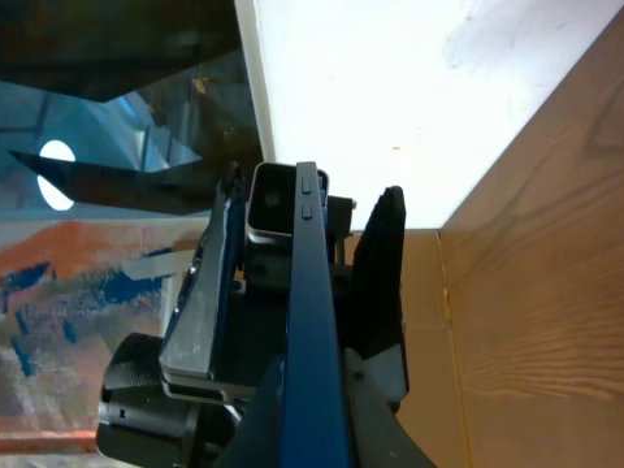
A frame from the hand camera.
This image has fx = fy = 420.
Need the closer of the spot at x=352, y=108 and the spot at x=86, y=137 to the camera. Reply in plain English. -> Going with the spot at x=352, y=108.
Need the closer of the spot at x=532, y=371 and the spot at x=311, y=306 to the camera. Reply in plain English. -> Going with the spot at x=311, y=306.
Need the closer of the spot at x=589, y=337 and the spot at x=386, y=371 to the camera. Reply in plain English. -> Going with the spot at x=386, y=371.
